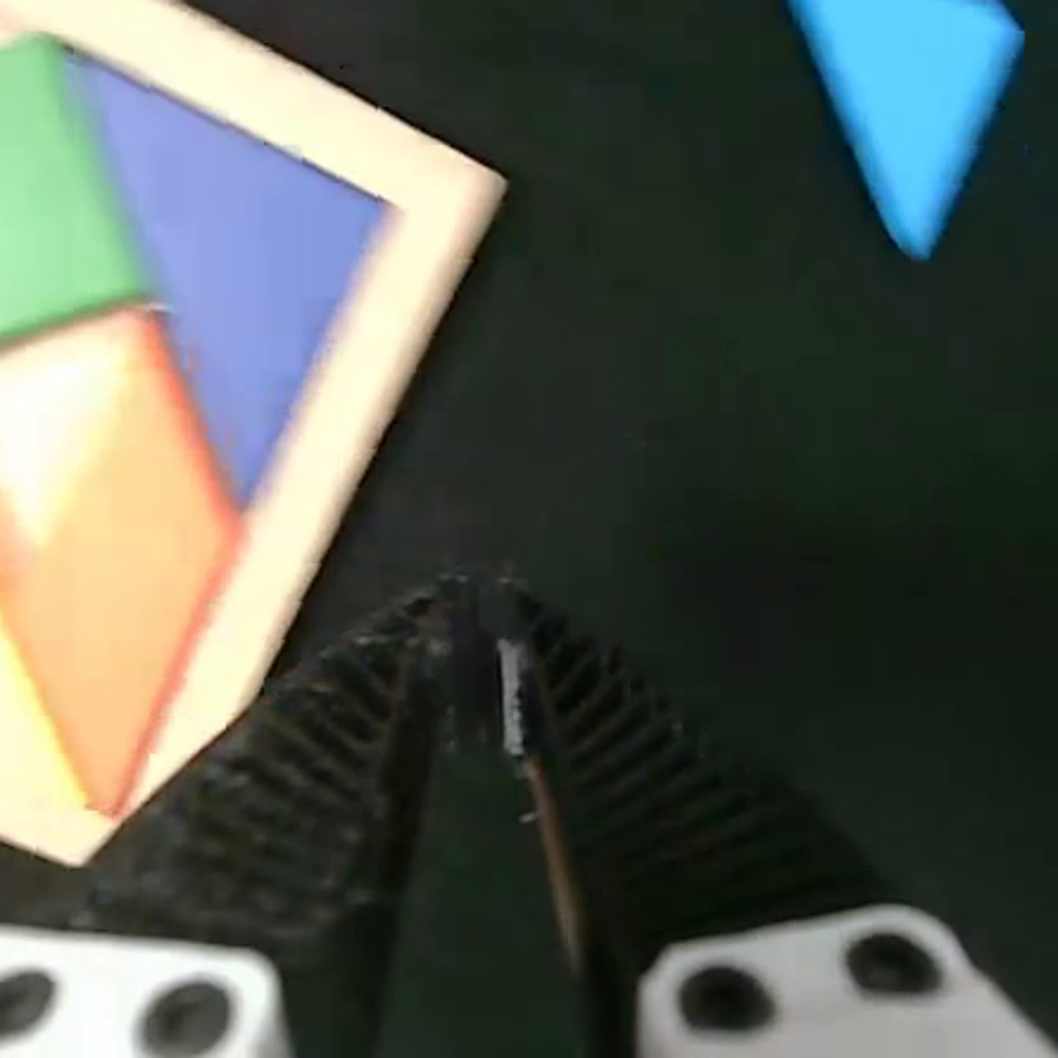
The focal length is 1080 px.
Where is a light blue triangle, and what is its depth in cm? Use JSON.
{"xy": [902, 63], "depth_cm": 15.4}
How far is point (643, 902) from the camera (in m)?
0.084
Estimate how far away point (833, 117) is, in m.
0.160
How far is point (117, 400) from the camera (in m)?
0.158
